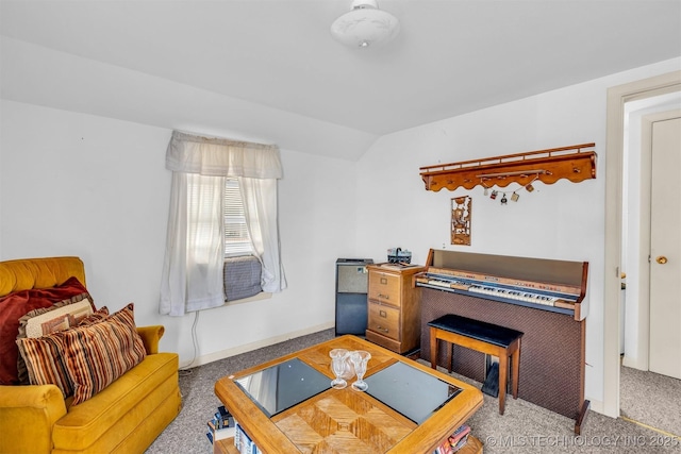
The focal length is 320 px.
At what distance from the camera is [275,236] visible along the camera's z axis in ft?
11.0

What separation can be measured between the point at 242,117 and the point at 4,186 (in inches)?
67.8

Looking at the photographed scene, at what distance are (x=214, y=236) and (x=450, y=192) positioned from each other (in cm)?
232

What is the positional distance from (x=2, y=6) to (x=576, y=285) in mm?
3738

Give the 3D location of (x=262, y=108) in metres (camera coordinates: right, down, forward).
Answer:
(-0.71, -1.08, 2.87)

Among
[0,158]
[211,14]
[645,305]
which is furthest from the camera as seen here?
[645,305]

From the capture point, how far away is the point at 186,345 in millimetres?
2900

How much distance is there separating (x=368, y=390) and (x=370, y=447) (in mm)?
391

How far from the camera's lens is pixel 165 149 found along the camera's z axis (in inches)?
109

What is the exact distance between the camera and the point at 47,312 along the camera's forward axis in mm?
1719

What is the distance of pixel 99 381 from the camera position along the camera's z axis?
1.64 meters

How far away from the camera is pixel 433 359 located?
264 centimetres

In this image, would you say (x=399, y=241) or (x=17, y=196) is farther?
(x=399, y=241)

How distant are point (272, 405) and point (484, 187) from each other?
2.37 meters

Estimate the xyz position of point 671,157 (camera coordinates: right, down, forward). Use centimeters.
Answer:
(276, -58, 263)

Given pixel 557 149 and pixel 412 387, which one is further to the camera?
pixel 557 149

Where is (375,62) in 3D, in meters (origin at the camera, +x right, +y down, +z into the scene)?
(0.22, -1.06, 2.03)

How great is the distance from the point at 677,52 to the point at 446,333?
2.34 meters

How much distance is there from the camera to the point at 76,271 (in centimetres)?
216

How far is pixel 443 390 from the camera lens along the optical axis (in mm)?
1688

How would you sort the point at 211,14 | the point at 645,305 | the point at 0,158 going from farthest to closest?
the point at 645,305, the point at 0,158, the point at 211,14

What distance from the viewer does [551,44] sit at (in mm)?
1823

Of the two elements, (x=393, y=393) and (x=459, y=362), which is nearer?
(x=393, y=393)
